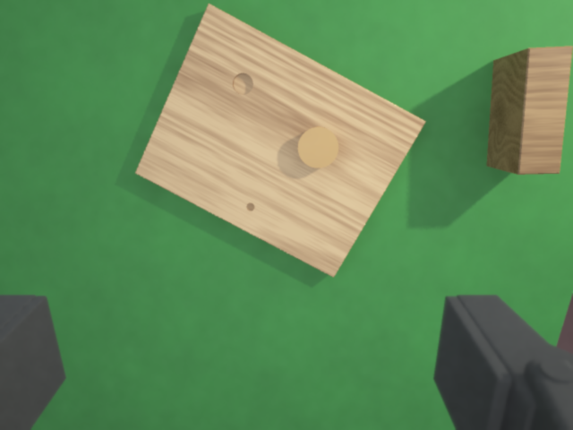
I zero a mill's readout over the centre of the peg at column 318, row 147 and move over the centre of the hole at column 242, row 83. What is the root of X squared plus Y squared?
8 centimeters.

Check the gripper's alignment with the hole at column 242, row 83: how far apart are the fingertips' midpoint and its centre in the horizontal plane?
9 centimeters.

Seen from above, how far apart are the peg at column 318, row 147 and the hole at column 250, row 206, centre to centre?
7 centimeters.

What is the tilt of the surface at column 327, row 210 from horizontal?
0 degrees.

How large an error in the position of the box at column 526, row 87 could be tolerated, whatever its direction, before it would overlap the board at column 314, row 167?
5 centimeters.

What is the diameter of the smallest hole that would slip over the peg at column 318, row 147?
3 centimeters.

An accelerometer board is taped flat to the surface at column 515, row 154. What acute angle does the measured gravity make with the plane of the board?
1 degree.

